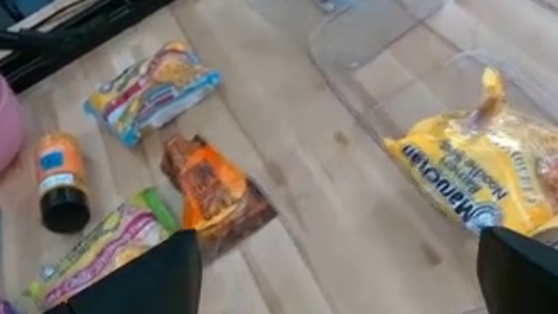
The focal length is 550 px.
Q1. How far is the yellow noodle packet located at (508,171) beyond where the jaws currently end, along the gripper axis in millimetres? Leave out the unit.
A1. 253

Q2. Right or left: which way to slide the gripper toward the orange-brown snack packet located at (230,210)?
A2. left

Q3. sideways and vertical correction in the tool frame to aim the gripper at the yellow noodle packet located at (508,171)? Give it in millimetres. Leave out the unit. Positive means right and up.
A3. [+130, -79]

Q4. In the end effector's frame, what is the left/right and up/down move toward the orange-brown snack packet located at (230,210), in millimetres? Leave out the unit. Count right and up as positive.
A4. [-74, -152]

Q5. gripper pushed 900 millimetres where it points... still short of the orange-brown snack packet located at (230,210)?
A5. no

